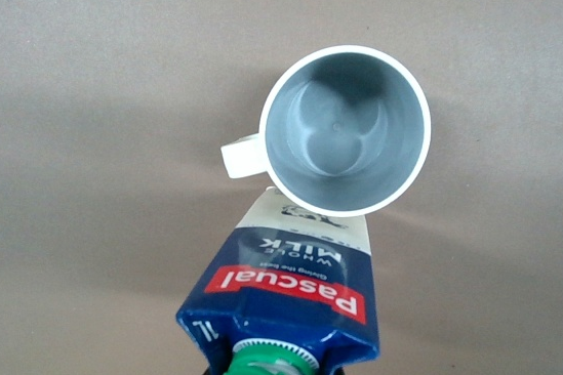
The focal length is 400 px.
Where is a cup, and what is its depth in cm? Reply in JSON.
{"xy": [342, 141], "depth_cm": 28.1}
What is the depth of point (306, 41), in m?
0.265
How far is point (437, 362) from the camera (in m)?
0.338
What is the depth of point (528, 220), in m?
0.296
